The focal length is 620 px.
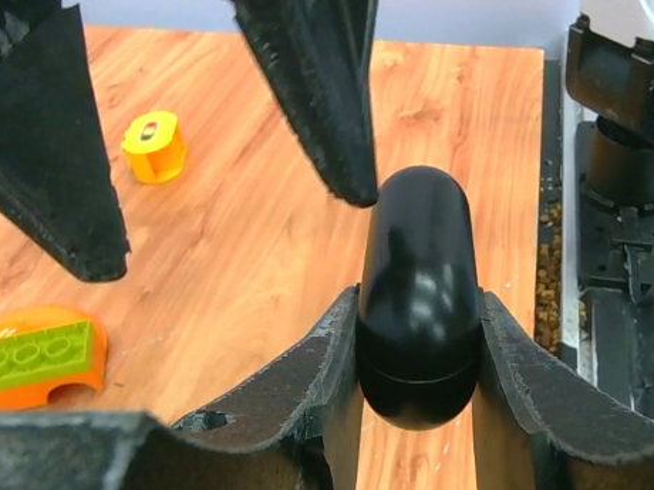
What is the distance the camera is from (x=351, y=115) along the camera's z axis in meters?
0.114

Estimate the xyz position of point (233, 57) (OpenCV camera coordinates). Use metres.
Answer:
(-0.101, -0.210, 0.705)

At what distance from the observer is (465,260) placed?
122 millimetres

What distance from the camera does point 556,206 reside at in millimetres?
460

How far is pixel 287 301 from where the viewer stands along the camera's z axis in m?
0.420

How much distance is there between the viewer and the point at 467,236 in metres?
0.130

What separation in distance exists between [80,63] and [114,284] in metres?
0.313

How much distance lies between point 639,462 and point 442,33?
2.420ft

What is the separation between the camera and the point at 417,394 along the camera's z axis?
11.0 centimetres

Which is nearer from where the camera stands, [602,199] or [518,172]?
[602,199]

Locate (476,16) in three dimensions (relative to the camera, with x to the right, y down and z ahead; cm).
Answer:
(17.4, -26.7, 69.0)

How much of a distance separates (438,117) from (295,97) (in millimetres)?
483

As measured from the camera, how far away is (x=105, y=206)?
15.3cm

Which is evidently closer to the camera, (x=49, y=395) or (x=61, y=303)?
(x=49, y=395)

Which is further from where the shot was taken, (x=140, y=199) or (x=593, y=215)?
(x=140, y=199)

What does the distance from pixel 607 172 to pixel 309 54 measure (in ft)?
1.217

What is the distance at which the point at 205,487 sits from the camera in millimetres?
42

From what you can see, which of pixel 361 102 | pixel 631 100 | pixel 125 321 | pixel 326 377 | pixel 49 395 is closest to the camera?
pixel 326 377

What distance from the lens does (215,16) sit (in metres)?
0.784

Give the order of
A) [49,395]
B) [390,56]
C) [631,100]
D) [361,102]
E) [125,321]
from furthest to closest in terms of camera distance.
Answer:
[390,56], [125,321], [49,395], [631,100], [361,102]

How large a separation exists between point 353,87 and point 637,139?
343 mm

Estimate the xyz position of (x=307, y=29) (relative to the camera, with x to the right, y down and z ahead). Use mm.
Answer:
(-3, -36, 103)

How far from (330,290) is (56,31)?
28.5cm
